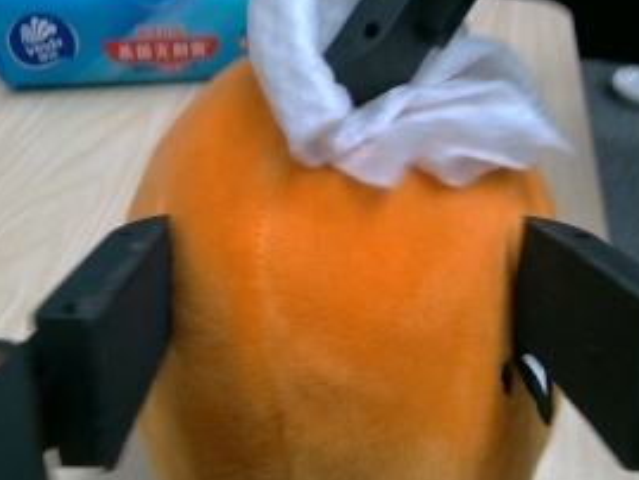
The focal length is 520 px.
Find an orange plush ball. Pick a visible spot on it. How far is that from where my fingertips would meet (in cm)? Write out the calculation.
Where the fingertips would meet: pixel (342, 248), depth ≈ 11.4 cm
Orange plush ball: pixel (338, 390), depth ≈ 7.6 cm
Ahead = object depth − fingertip depth = 7.6 − 11.4 = -3.8 cm
Right of the fingertips ≈ -0.4 cm
Down from the fingertips ≈ 1.9 cm
Total distance = √(ahead² + right² + down²) = √((-3.8)² + (-0.4)² + 1.9²) = 4.3 cm
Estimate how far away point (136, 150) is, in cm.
26.1
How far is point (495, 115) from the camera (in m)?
0.103
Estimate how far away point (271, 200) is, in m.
0.081
